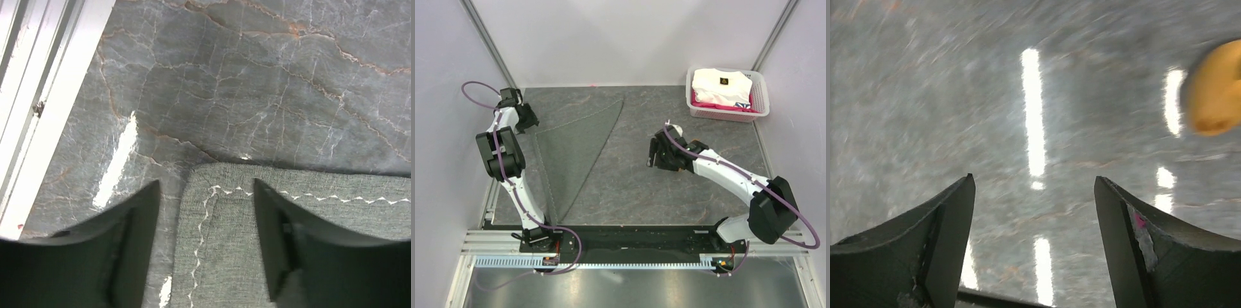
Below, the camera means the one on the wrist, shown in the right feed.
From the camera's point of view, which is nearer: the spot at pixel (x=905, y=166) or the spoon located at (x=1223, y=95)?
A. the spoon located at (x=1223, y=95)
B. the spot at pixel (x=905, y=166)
A. the spoon located at (x=1223, y=95)
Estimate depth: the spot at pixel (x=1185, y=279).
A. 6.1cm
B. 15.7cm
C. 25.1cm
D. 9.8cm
A. 6.1cm
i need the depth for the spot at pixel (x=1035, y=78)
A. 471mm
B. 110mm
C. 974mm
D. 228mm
D. 228mm
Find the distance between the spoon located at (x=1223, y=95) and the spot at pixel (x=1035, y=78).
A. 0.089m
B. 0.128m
B. 0.128m
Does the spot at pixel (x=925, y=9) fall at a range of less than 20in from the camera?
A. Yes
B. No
A. Yes
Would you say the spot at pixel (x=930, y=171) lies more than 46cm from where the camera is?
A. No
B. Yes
A. No
